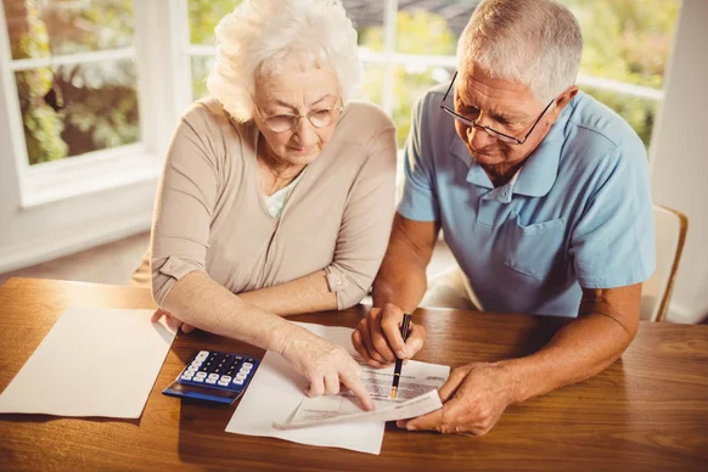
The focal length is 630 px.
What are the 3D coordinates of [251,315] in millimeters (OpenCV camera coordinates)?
(-206, 160, 1271)

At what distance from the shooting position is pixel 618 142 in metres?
1.38

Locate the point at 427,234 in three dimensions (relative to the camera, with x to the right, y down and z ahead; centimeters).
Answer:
(20, 0, 173)

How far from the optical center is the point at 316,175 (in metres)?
1.54

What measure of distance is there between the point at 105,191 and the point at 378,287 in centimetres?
235

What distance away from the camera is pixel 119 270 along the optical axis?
10.6 feet

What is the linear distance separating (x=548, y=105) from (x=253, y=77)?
2.05 ft

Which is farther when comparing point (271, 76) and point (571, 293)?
point (571, 293)

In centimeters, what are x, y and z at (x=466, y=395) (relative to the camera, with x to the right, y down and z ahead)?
(20, 28, 111)

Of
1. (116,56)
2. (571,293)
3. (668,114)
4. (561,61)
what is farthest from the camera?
(116,56)

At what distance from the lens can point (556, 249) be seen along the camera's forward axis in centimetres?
151

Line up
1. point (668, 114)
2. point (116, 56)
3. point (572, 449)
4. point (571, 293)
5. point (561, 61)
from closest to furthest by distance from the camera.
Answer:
1. point (572, 449)
2. point (561, 61)
3. point (571, 293)
4. point (668, 114)
5. point (116, 56)

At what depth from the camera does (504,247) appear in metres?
1.59

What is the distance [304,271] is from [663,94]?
2.06 m

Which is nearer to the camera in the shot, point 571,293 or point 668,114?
point 571,293

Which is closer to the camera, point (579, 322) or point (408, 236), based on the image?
point (579, 322)

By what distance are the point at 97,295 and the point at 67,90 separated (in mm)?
2232

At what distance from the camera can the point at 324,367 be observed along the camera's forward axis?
1.17 metres

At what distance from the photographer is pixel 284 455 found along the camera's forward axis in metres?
1.03

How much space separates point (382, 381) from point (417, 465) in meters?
0.22

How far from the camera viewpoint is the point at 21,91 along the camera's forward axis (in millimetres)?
3107

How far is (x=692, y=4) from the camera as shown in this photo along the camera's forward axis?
2.58m

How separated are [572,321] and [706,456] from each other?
38 centimetres
